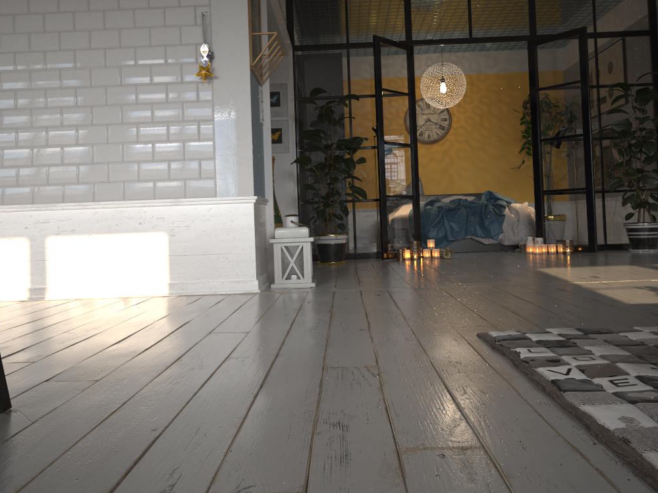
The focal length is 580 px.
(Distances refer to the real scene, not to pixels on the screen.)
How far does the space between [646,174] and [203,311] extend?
4720mm

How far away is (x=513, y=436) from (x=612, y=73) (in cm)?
622

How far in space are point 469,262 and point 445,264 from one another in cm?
32

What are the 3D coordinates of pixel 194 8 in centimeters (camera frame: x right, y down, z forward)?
(-84, -148, 354)

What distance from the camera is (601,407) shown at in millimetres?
1204

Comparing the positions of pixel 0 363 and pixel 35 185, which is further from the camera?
pixel 35 185

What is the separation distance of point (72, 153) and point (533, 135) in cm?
472

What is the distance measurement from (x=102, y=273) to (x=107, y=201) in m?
0.45

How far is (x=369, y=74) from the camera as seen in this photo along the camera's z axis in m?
6.31

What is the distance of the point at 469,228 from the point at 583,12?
8.75 feet

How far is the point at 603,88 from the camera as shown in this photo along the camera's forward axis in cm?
624

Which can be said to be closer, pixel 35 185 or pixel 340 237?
pixel 35 185

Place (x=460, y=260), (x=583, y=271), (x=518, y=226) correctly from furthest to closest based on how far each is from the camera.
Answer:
(x=518, y=226) > (x=460, y=260) > (x=583, y=271)

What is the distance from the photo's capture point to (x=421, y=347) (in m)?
1.93

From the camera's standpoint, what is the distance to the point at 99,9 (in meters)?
3.56

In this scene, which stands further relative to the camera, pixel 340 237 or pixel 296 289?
pixel 340 237

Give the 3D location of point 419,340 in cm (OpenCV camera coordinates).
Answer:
(31, 32, 203)

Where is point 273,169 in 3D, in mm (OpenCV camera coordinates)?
(-575, -801, 6018)

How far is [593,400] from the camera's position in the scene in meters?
1.25

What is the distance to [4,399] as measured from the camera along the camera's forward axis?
141 cm

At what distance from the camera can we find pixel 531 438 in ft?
3.67

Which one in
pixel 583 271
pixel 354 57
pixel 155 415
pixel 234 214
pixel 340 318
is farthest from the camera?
pixel 354 57

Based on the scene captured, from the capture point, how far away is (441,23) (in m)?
6.26
